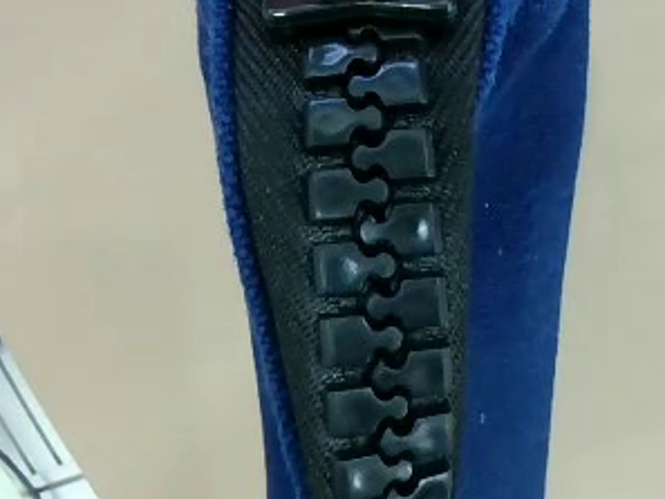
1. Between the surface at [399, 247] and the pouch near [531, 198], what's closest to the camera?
The surface at [399, 247].
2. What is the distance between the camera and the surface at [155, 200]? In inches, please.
I'd estimate 16.0 in.
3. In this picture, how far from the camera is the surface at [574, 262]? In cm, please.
About 38.3 cm from the camera.
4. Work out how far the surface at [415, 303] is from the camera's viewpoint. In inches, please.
I'd estimate 3.1 in.
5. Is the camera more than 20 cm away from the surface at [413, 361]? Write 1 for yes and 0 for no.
0
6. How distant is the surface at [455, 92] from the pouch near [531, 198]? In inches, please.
The distance is about 2.2 in.
